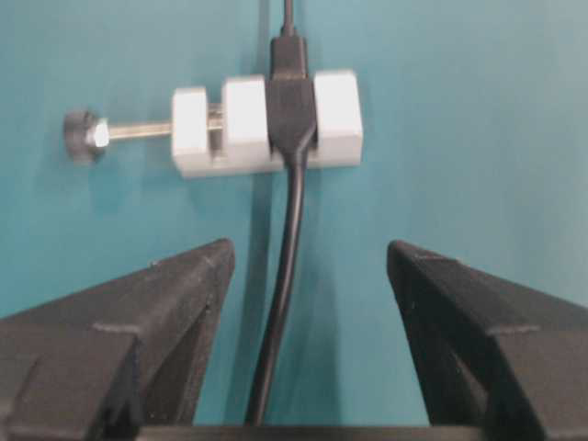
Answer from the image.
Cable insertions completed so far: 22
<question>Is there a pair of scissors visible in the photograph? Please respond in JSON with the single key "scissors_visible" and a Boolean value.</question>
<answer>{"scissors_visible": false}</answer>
<question>Say the depth of the point at x=560, y=175. Tell me briefly.</question>
<answer>226 mm from the camera.</answer>
<question>So how far away from us is the point near x=291, y=112 in this picture? Tell me briefly.</question>
<answer>208 mm from the camera.</answer>
<question>I want to know how far the point at x=284, y=396 is from the camera. Tell me briefly.</question>
<answer>Maybe 201 mm.</answer>
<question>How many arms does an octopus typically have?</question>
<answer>Eight arms</answer>
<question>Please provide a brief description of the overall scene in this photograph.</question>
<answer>A white fixture with a metal screw rests on a blue-green surface and holds a black piece attached to a cable. The cable runs away from the fixture toward both the top and the bottom of the view. Two dark gripper fingers extend into the picture from the lower left and lower right.</answer>
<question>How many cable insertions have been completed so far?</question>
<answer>A total of 22 cable insertions have been completed so far.</answer>
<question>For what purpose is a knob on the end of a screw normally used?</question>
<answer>It is normally used to turn the screw by hand in order to tighten or loosen it.</answer>
